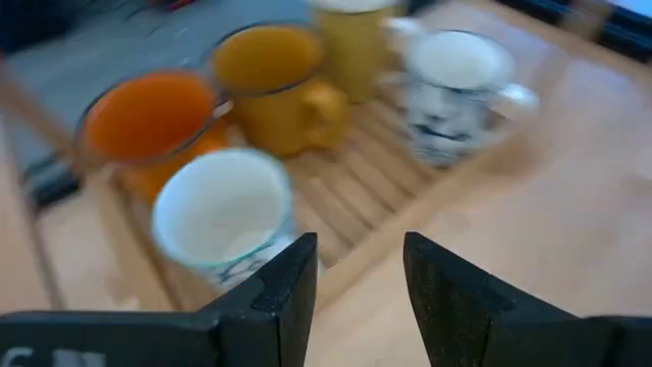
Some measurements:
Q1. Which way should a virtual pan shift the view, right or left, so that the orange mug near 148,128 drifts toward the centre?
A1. left

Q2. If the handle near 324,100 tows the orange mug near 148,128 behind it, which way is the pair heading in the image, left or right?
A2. right

